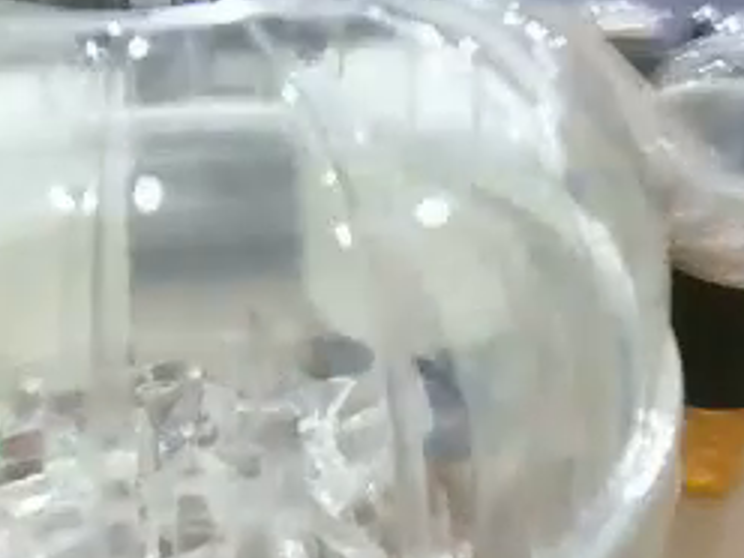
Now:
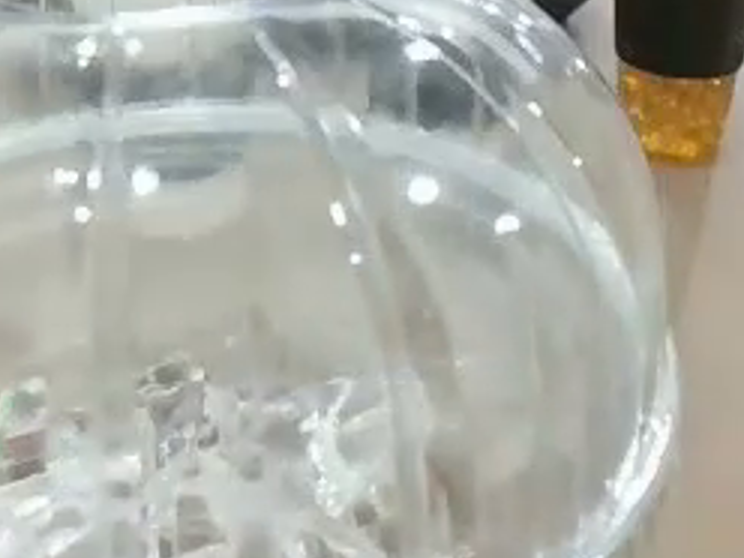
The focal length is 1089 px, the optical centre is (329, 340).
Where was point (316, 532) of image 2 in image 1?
moved
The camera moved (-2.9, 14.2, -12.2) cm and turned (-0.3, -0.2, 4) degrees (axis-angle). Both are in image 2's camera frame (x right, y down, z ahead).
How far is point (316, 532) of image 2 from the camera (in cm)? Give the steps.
In image 1: it moved, so can't triangulate
Depth ≈ 8.6 cm
